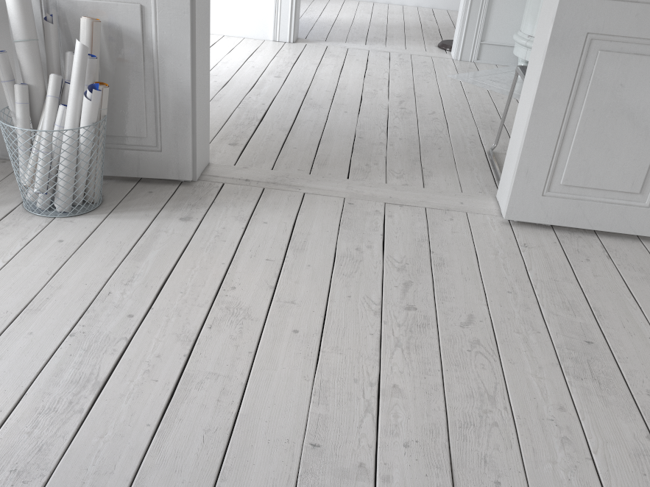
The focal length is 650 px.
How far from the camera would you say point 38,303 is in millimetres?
1916

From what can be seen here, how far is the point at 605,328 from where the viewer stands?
208 cm

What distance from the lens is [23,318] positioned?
184cm

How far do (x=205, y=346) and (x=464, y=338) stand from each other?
766 millimetres

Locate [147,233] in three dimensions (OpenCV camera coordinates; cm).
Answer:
(-64, -4, 235)

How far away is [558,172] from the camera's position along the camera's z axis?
8.46 ft

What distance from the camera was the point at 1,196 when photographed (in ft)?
8.23

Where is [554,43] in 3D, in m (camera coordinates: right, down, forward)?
(0.81, -0.71, 2.35)

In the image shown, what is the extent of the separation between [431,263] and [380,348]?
1.78 feet

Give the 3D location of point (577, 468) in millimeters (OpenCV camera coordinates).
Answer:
(593, 529, 1541)

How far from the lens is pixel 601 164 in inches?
100.0

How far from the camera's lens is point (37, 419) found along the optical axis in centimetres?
151

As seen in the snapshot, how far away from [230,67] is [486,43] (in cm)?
214

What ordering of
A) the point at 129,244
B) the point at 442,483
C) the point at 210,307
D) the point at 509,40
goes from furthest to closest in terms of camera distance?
the point at 509,40 → the point at 129,244 → the point at 210,307 → the point at 442,483

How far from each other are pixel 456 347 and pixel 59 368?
43.5 inches

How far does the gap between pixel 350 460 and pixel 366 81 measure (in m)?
3.47

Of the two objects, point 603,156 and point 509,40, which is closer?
point 603,156

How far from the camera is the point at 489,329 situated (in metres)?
2.02

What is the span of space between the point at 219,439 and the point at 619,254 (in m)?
1.78

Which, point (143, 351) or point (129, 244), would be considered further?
point (129, 244)

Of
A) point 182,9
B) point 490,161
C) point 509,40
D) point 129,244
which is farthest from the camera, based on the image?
point 509,40

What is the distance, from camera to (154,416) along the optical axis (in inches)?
61.3

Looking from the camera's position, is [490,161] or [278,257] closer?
[278,257]
